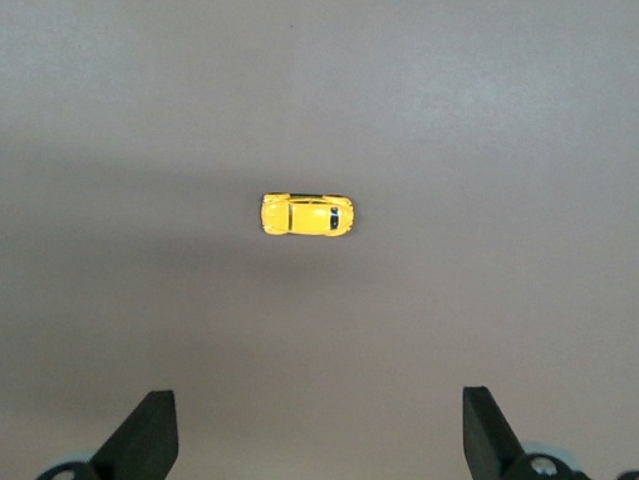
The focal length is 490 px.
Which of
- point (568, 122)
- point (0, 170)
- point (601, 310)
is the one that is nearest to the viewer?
point (568, 122)

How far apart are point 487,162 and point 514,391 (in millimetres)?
286

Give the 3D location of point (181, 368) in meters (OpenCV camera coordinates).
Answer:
(-0.176, 0.165, 0.644)

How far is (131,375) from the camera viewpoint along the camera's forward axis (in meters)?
0.656

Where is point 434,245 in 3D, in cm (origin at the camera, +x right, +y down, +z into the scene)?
(13.7, 0.7, 56.9)

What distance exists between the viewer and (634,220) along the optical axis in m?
0.532

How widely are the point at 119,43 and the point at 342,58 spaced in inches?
10.17

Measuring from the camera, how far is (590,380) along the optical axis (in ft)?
1.901

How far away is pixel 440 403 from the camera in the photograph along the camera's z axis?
24.05 inches

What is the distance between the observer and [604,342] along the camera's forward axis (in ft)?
1.861

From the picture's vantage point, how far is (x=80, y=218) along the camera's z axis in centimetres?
61.8

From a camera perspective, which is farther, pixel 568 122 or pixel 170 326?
pixel 170 326

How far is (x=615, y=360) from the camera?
570 mm

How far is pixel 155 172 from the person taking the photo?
0.594m

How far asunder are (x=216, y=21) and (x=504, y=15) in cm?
32.0

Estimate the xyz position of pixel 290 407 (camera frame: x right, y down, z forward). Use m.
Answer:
(-0.036, 0.215, 0.638)

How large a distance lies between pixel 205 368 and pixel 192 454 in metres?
0.126

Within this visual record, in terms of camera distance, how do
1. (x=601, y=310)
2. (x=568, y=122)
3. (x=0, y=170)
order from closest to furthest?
(x=568, y=122) < (x=601, y=310) < (x=0, y=170)

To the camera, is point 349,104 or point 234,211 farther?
point 234,211

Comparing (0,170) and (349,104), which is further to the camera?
(0,170)

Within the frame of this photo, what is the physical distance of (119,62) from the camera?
0.570 m

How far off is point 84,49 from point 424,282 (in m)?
0.484

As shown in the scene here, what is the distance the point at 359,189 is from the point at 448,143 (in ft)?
0.376
